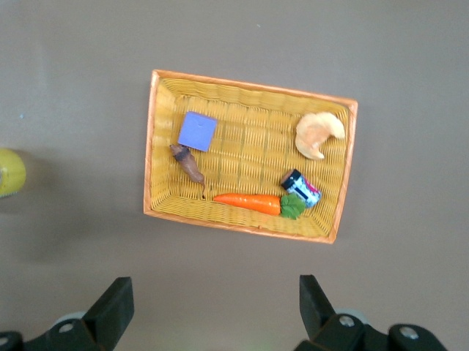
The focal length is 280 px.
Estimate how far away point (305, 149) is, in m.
0.569
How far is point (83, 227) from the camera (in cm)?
64.0
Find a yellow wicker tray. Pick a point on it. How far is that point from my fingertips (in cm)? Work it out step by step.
Where the fingertips would meet: at (217, 279), depth: about 16.4 cm
Yellow wicker tray: at (249, 223), depth: about 57.9 cm
Ahead = object depth - fingertip depth = 57.9 - 16.4 = 41.5 cm
Right of the fingertips: about 3.8 cm
Down from the fingertips: about 3.6 cm
Distance = sqrt(ahead^2 + right^2 + down^2) = sqrt(41.5^2 + 3.8^2 + 3.6^2) = 41.8 cm
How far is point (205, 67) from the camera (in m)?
0.587
